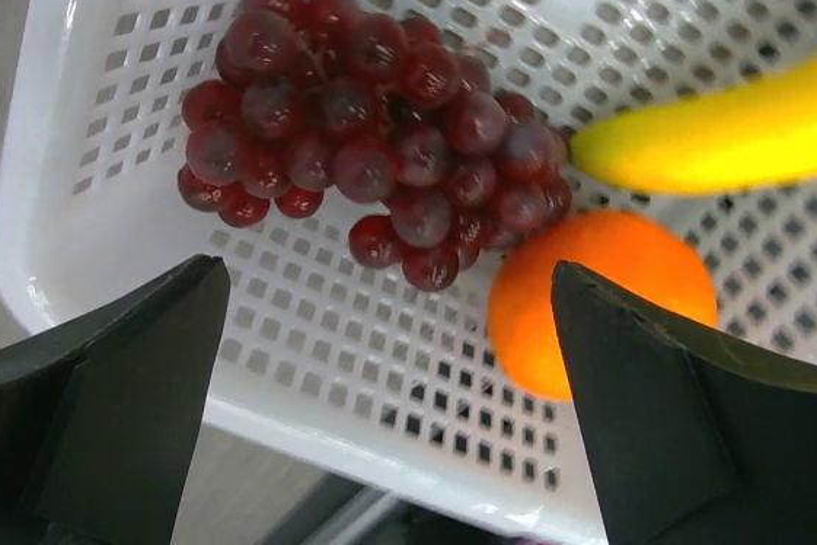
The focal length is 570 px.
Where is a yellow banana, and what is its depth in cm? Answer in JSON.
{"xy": [785, 128], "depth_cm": 17.3}
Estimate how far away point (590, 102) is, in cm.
23.3
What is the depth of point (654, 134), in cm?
20.0
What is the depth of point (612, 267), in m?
0.196
